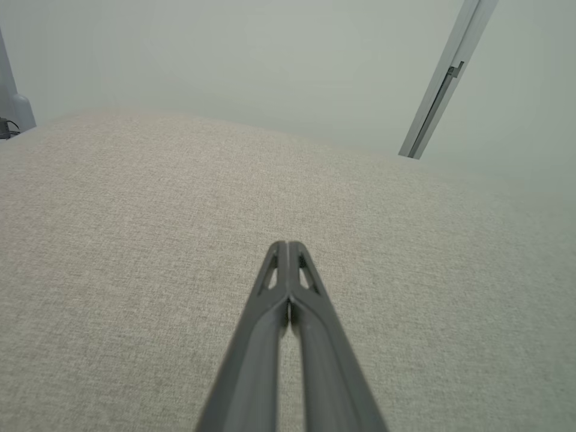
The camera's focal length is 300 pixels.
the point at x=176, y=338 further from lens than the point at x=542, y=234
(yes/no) No
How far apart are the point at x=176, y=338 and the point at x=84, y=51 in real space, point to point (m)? 0.665 m
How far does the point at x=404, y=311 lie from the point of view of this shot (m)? 0.195 m
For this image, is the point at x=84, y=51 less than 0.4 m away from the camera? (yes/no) No
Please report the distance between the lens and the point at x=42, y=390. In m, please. 0.133 m
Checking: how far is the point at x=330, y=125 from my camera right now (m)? 0.637 m
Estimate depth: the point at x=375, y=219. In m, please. 0.266 m
